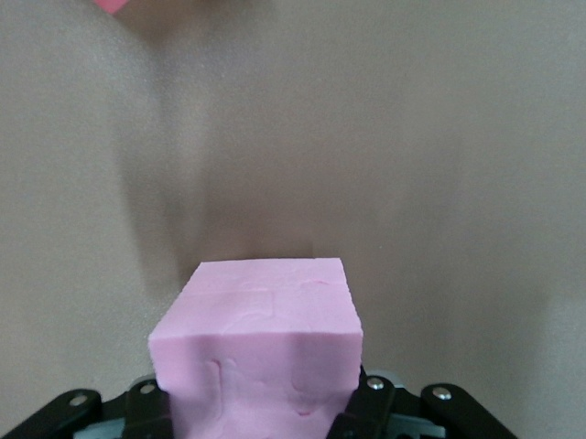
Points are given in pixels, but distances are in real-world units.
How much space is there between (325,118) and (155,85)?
6.8 centimetres

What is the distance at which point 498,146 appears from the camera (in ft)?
0.521

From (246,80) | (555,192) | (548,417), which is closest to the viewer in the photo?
(246,80)

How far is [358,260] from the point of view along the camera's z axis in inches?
6.47

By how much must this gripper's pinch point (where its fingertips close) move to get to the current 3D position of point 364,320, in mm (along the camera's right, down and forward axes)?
(45, -11, 9)

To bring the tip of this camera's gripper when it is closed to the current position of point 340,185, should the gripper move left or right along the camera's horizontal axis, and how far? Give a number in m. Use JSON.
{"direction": "right", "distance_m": 0.030}

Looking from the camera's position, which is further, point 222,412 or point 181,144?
point 181,144

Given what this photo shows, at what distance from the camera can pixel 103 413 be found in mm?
107

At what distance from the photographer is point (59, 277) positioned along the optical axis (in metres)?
0.150

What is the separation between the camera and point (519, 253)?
0.571 feet

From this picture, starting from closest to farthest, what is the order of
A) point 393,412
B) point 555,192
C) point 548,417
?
point 393,412
point 555,192
point 548,417

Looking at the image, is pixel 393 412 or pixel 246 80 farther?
pixel 246 80

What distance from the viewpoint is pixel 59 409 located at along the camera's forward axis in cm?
10.0

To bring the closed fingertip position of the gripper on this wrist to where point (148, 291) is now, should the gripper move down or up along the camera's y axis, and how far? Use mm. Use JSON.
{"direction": "up", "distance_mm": 29}

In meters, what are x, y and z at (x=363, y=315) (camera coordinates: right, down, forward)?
(0.033, 0.046, 0.172)

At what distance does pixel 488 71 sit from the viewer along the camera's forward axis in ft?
0.491

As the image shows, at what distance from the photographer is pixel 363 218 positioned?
16.0cm

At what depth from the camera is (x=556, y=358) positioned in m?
0.193

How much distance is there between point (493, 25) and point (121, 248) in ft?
0.595

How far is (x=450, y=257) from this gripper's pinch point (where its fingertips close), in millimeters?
96

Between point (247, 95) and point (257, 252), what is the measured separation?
0.066 m

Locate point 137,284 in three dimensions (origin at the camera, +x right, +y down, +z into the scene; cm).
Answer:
(-6.9, 2.8, 15.5)

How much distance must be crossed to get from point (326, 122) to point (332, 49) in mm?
28

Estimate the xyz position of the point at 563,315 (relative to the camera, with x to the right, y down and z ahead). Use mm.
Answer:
(142, 51, 186)

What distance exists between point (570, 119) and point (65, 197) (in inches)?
8.74
